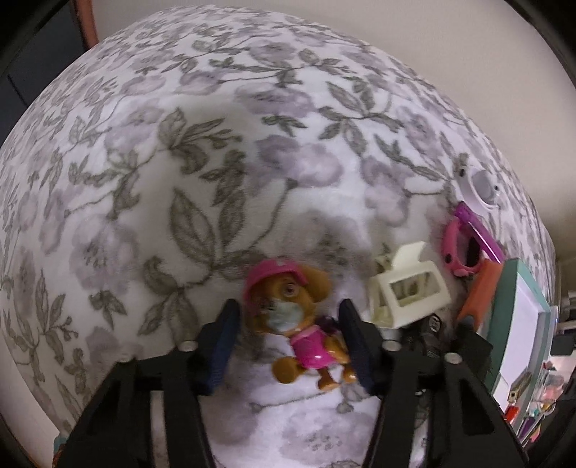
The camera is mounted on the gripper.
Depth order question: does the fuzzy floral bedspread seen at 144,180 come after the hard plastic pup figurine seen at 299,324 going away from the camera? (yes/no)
yes
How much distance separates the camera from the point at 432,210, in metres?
The depth is 0.17 metres.
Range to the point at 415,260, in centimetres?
Maybe 12 centimetres.
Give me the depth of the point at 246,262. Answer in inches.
Depth: 5 inches.
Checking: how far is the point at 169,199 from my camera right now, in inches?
Looks like 5 inches.
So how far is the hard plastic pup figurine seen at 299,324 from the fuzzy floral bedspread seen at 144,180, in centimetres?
The distance is about 14 centimetres.
